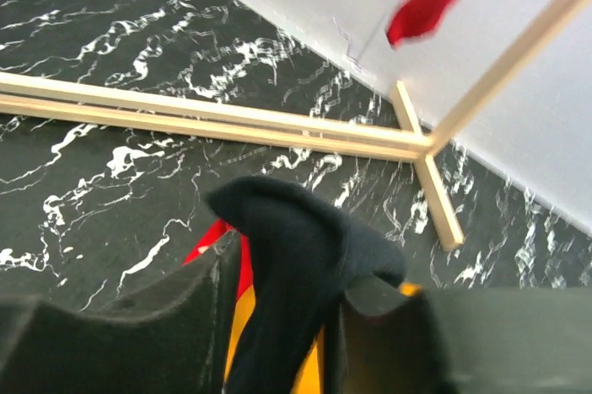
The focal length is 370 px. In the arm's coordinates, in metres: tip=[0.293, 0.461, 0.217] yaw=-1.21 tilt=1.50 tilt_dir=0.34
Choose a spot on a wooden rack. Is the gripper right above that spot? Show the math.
Wooden rack: at (38, 97)
Where the gripper would land: (274, 238)
Offset right in the picture ≈ -0.198 m
Offset up in the picture ≈ 0.215 m
Picture right, in the arm's axes = (cos(yaw), sin(yaw)) = (cos(-1.21), sin(-1.21)) = (0.353, -0.936)
Picture up, in the arm's axes = (-sin(yaw), cos(yaw)) = (0.936, 0.353)
Move = offset right * picture right + offset up * picture up = -0.198 * (0.353, -0.936) + 0.215 * (0.936, 0.353) = (0.131, 0.261) m
New position = tip + move = (0.293, 0.461) + (0.131, 0.261) = (0.424, 0.722) m
Distance to move = sqrt(0.131^2 + 0.261^2) = 0.292 m
Lined up (within 0.02 m)? 0.292 >= 0.02, so no
